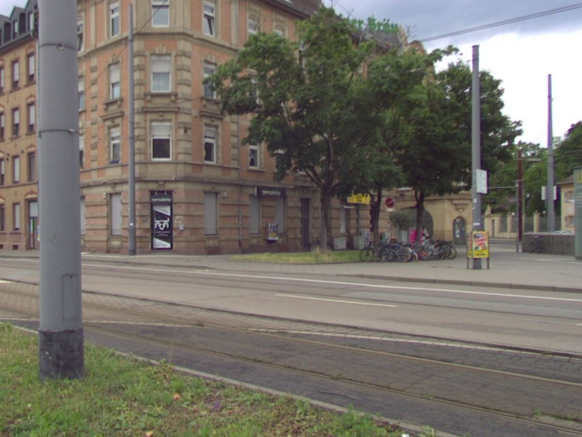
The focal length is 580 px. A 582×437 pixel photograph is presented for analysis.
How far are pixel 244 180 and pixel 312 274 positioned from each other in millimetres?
15083

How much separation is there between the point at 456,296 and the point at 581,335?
525cm

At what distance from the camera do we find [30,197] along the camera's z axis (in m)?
36.8

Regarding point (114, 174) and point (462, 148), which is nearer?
point (114, 174)

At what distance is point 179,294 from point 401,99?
15.4 m

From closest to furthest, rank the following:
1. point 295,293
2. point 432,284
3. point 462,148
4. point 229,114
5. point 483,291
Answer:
point 295,293
point 483,291
point 432,284
point 229,114
point 462,148

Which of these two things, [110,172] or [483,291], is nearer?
[483,291]

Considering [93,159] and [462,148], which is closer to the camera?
[93,159]

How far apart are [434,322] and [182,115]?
914 inches

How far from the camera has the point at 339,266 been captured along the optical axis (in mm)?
24126

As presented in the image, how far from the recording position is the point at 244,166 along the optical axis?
3458 cm

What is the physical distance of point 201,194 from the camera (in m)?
31.3

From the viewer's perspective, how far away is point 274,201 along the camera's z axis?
36.8 meters

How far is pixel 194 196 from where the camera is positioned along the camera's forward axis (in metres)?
30.9

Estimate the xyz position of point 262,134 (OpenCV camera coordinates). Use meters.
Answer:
(-1.27, -3.49, 24.63)

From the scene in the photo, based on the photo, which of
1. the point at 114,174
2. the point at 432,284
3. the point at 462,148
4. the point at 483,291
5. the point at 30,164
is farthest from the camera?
the point at 30,164

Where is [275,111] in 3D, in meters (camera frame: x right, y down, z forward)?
(-0.79, -4.85, 27.01)

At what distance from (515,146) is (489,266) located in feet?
61.5

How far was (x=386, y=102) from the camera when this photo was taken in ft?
85.9

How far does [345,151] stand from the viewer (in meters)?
27.4

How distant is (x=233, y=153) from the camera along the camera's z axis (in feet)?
110

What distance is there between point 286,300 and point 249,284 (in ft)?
14.0

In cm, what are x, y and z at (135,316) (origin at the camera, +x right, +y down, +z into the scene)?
(-269, 166, 971)
